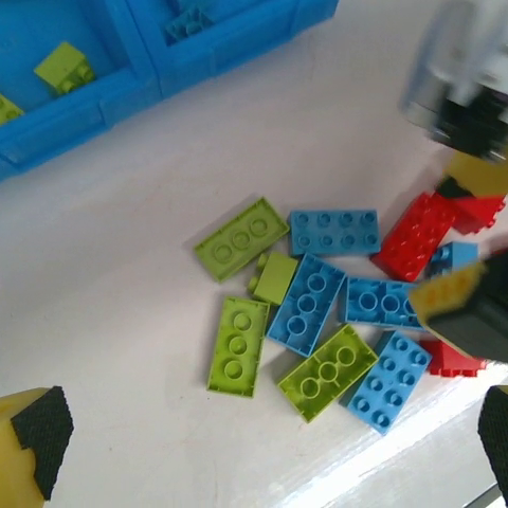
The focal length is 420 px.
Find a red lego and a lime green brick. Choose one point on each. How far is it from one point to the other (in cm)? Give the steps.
Red lego: at (411, 243), depth ≈ 30.0 cm
Lime green brick: at (245, 316), depth ≈ 28.5 cm
Gap in the image plane ≈ 12.9 cm
Depth gap = 30.0 - 28.5 = 1.5 cm
Straight-line distance = √(gap in the image plane² + depth gap²) = √(12.9² + 1.5²) = 13.0 cm
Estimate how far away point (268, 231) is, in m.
0.30
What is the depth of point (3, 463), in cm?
7.3
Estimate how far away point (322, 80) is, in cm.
34.1
